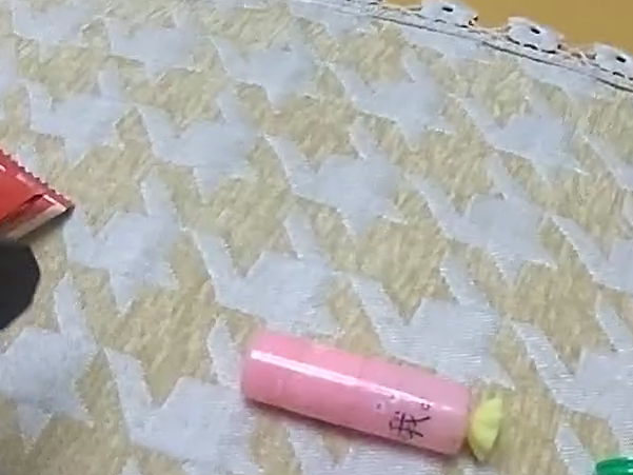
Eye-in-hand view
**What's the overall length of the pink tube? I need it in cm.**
5 centimetres

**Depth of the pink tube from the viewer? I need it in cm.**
17 centimetres

